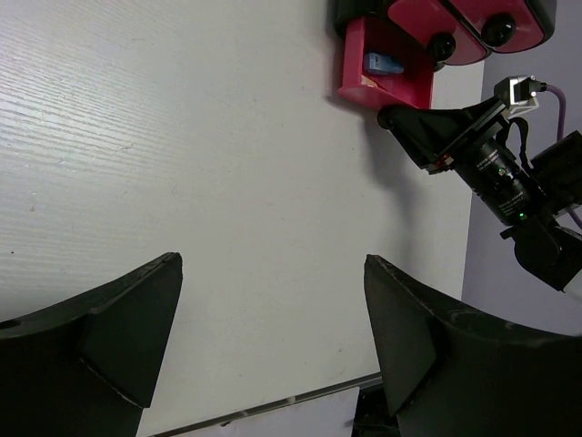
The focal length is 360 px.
Query: Along the gripper's pointing direction, how far is the fingertip plane from the black knob at 500,27? Answer in a sentence.
Result: The approach-axis offset between the TCP and the black knob at 500,27 is 29 cm.
Query: Where is the black knob at 500,27 left-right relative to the gripper fingers, and how far? Answer in a sentence.
Result: Laterally, the black knob at 500,27 lies away from the gripper tips by 22 cm to the right.
